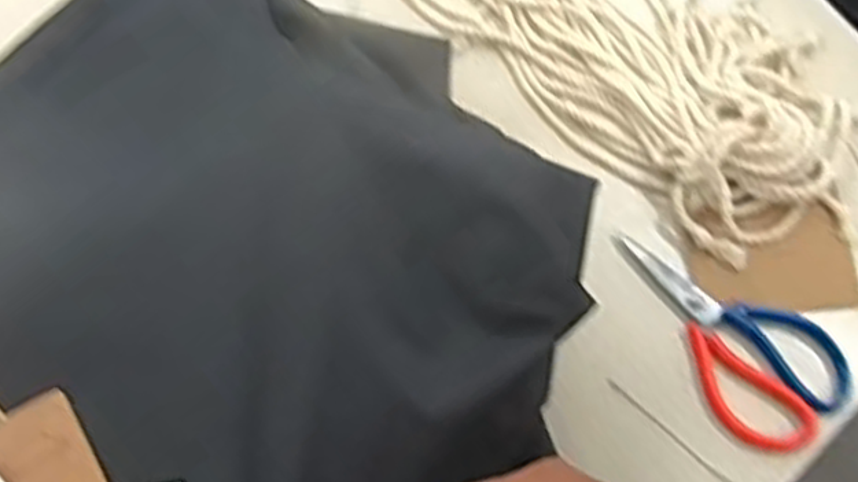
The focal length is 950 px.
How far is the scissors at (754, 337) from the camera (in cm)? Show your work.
Edges: (628, 234), (752, 448)
True size parallel to the image plane: about 18.1 cm
Apparent size = sqrt((752 - 628)^2 + (448 - 234)^2) = 247 px
Depth = focal length * true size / apparent size = 950 * 18.1 / 247 = 69.6 cm
